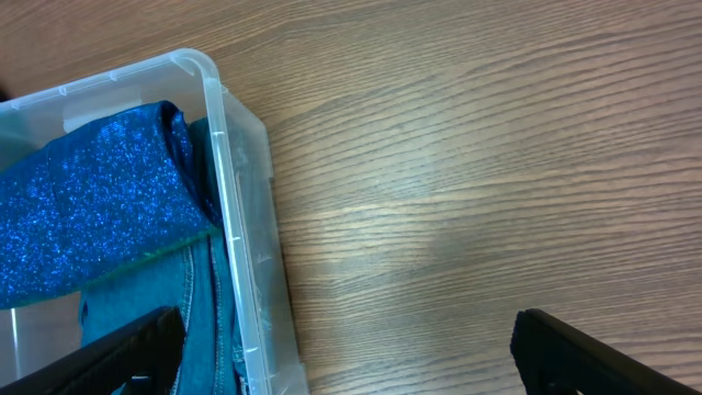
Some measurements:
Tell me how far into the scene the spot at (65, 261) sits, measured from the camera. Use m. Approx. 0.300 meters
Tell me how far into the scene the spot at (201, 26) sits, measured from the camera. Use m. Approx. 0.431 meters
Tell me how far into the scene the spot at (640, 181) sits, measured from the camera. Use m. Approx. 0.329 meters
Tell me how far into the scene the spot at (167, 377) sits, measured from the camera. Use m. Approx. 0.087 meters
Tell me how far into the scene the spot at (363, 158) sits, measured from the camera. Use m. Approx. 0.383 meters
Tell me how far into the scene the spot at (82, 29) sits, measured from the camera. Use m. Approx. 0.466 meters
